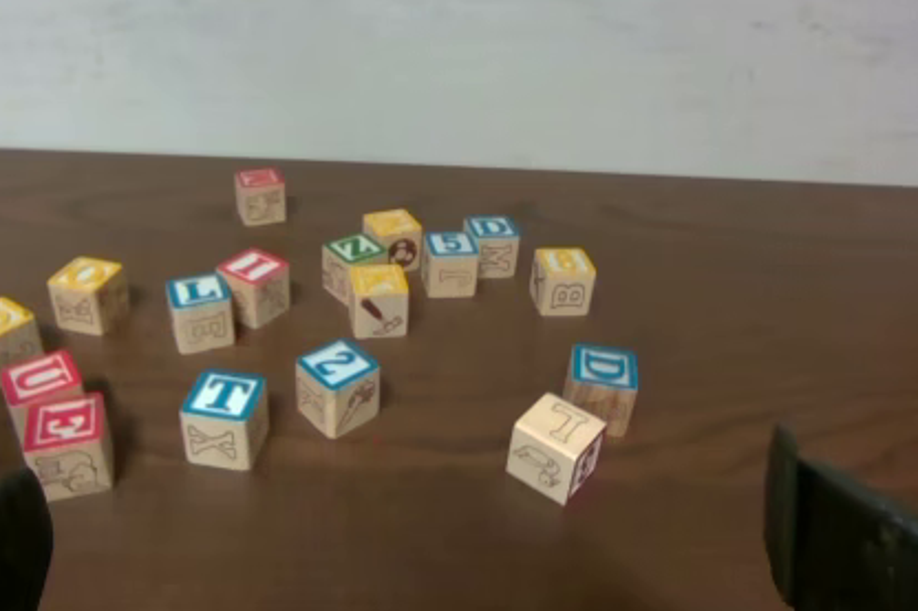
Q1. If the arm is centered on the ball block @ (223, 406) and needs to be centered on the blue-faced cube @ (601, 384), does it move left or right in the camera view?
A1. Right.

Q2. Counting sideways only, which of the ball block @ (223, 406) or the blue-faced cube @ (601, 384) sits farther from the left side of the frame?
A2. The blue-faced cube.

